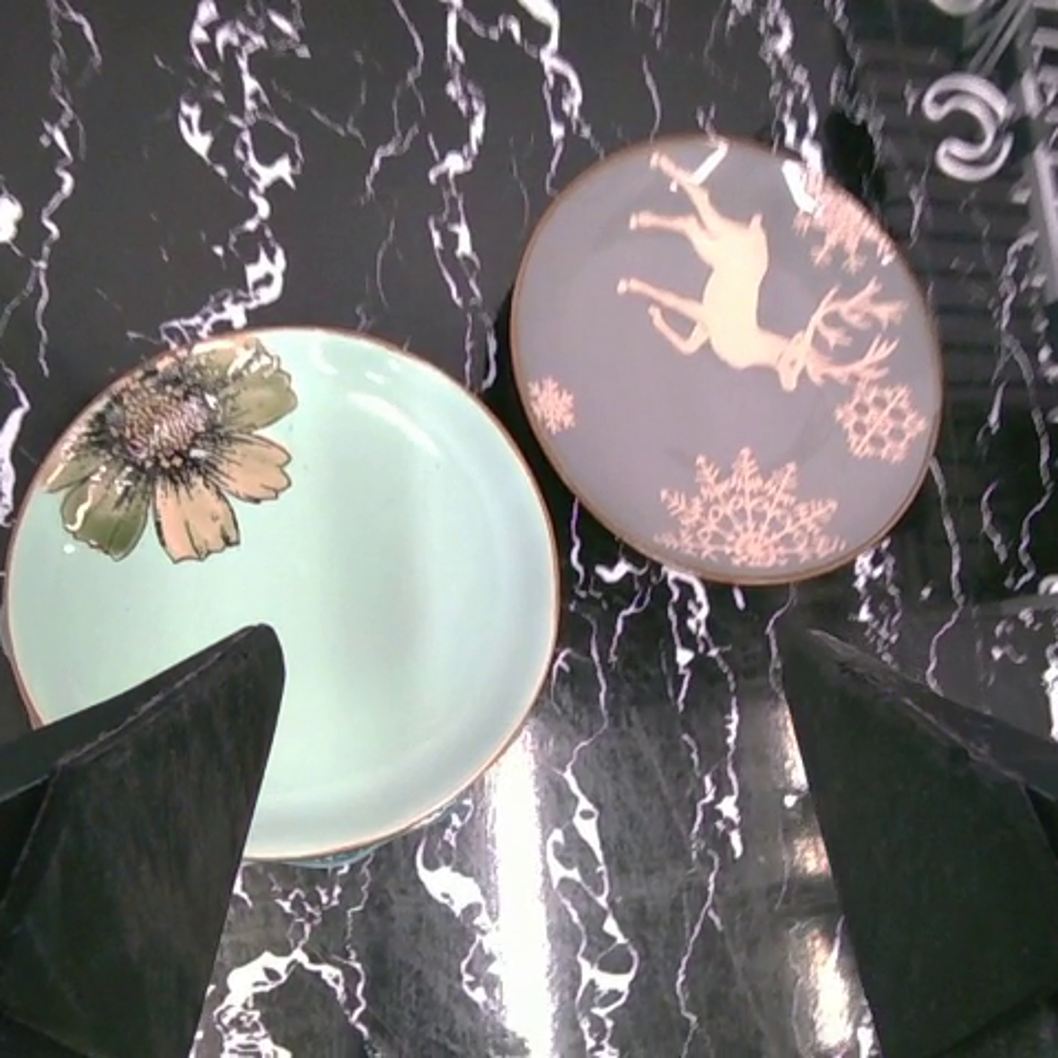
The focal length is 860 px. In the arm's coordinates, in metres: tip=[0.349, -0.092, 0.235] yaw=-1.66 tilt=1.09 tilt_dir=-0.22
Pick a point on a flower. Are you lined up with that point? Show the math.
Flower: at (173, 446)
Going straight down, the gripper lands at: (416, 688)
Gap right in the picture ≈ -0.098 m
Gap up in the picture ≈ 0.089 m
Picture right, in the arm's axes = (cos(yaw), sin(yaw)) = (cos(-1.66), sin(-1.66)) = (-0.089, -0.996)
Picture up, in the arm's axes = (-sin(yaw), cos(yaw)) = (0.996, -0.089)
Move = gap right × picture right + gap up × picture up = -0.098 × (-0.089, -0.996) + 0.089 × (0.996, -0.089) = (0.097, 0.090) m
Goal = tip + move = (0.349, -0.092) + (0.097, 0.090) = (0.446, -0.002) m
Length of the move = √(0.097² + 0.090²) = 0.132 m
Lined up (within 0.02 m)? 0.132 ≥ 0.02, so no
